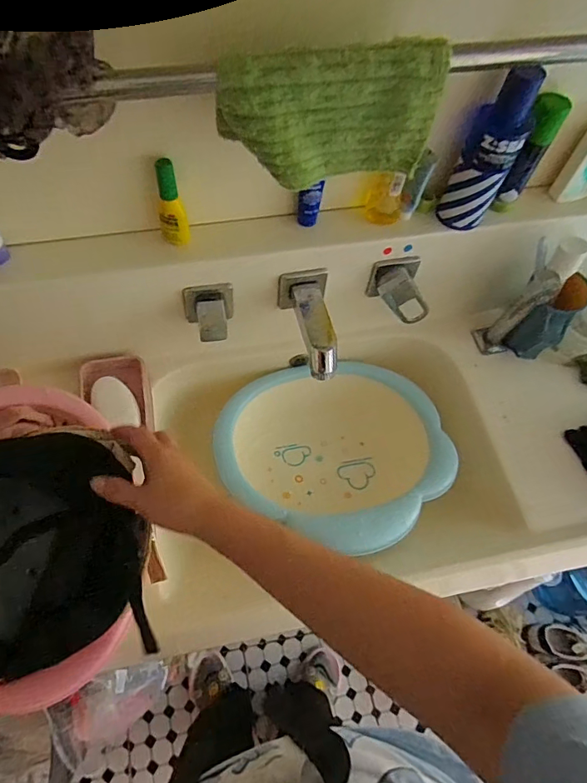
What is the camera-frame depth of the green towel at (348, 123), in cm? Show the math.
Edges: (215, 114), (443, 92)
True size across the line of sight ≈ 18.9 cm
Apparent size = √((443 − 215)² + (114 − 92)²) = 229 px
Focal length ≈ 470 px
Distance from the camera = focal length × true size ÷ apparent size = 470 × 18.9 ÷ 229 = 38.8 cm
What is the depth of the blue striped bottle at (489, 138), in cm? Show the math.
Edges: (535, 64), (447, 228)
True size across the line of sight ≈ 20.0 cm
Apparent size = √((535 − 447)² + (228 − 64)²) = 186 px
Distance from the camera = focal length × true size ÷ apparent size = 470 × 20.0 ÷ 186 = 50.5 cm
